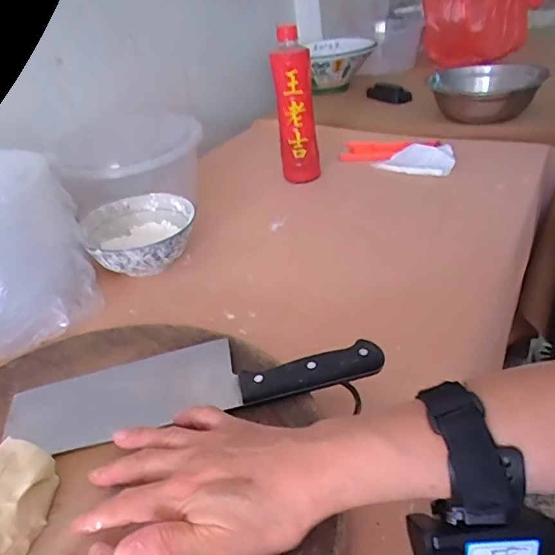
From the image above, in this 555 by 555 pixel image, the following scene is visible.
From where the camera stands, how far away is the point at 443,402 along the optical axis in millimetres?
266

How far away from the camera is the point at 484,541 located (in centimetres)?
26.5

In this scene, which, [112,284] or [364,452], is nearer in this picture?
[364,452]

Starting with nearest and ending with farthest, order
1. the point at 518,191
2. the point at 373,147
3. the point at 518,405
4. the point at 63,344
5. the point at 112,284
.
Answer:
the point at 518,405 < the point at 63,344 < the point at 112,284 < the point at 518,191 < the point at 373,147

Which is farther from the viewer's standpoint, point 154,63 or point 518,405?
point 154,63

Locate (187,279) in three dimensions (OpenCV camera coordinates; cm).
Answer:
(-11.1, 0.2, 61.4)

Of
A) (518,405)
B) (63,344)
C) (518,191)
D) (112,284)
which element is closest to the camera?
(518,405)

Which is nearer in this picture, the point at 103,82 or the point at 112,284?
the point at 112,284

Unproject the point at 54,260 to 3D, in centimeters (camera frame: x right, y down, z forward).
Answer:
(-24.4, -1.8, 54.7)

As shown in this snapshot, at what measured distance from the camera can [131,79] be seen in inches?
35.46

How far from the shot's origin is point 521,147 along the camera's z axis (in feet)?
2.816

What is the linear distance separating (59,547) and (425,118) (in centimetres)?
98.4

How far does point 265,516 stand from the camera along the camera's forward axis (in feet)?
0.846

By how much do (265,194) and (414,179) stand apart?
0.278 metres

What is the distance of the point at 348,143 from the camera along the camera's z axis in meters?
0.915

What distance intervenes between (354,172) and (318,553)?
670 mm

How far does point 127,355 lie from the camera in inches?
17.49

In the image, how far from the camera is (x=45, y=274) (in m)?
0.532

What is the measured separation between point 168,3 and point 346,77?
1.568 feet

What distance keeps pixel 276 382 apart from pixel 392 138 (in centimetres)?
65.3

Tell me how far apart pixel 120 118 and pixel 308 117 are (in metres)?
0.349

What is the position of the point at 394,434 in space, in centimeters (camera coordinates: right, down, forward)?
(6.0, 8.0, 25.6)

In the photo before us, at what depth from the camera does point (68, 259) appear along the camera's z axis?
0.564m
